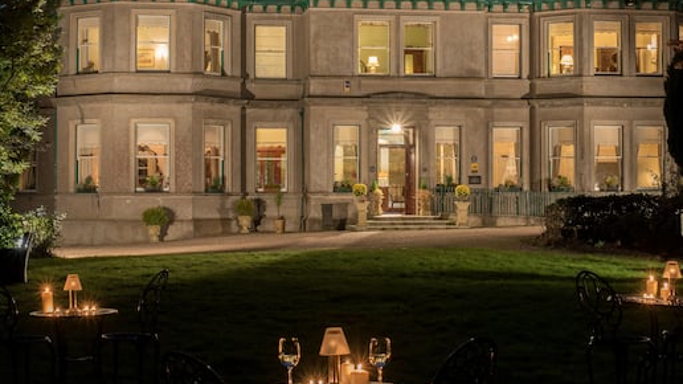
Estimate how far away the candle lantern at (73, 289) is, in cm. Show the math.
Edges: (68, 274), (76, 309)
True size ≈ 34.3 cm
Apparent size = sqrt((76 - 68)^2 + (309 - 274)^2) = 36 px
Focal length ≈ 1250 px
Depth = focal length * true size / apparent size = 1250 * 34.3 / 36 = 1191.0 cm
